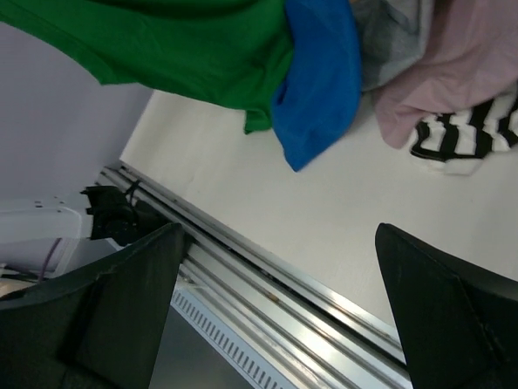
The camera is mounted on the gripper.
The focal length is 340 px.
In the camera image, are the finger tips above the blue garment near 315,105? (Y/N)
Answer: N
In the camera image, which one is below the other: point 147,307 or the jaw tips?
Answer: point 147,307
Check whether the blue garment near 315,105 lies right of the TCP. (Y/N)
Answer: Y
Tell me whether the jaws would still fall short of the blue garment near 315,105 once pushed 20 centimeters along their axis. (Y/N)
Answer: Y
